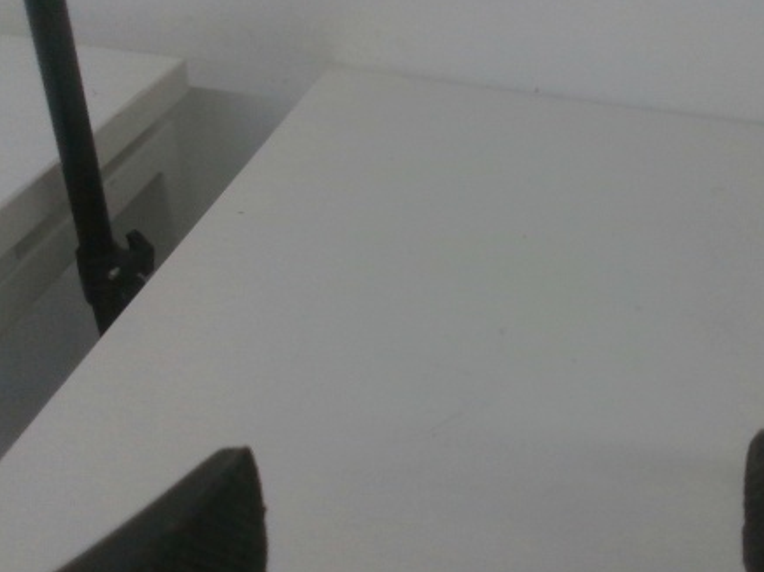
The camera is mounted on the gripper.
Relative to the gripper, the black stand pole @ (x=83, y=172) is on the left.
